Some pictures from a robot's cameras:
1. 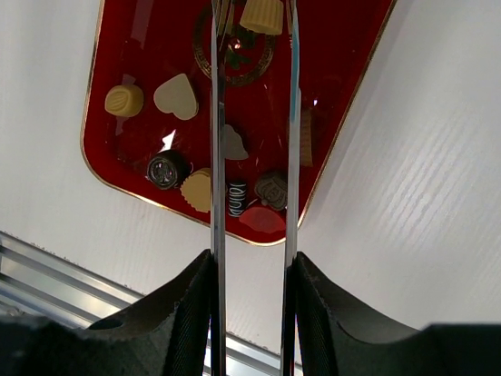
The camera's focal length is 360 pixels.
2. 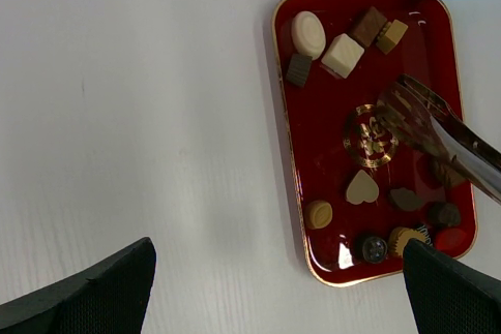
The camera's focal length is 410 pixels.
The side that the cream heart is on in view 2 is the right.
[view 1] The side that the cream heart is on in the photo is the left.
